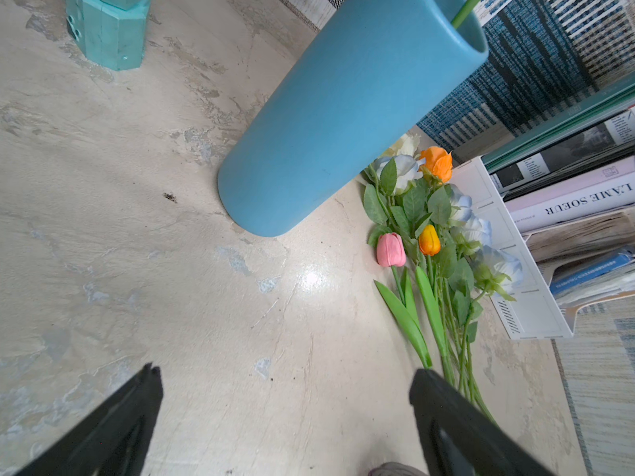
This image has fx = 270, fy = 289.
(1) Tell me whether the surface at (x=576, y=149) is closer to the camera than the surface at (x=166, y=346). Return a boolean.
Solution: false
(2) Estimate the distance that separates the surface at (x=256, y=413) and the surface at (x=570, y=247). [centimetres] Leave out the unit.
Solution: 63.7
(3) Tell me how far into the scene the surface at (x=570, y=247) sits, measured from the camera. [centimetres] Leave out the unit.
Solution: 56.0
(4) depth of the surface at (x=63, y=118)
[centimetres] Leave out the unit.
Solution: 19.3
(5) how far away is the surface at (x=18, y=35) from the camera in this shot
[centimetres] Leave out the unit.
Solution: 18.9
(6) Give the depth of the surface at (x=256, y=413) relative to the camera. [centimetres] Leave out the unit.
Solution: 22.1
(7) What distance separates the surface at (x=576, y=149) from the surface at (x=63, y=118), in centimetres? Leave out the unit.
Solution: 68.1
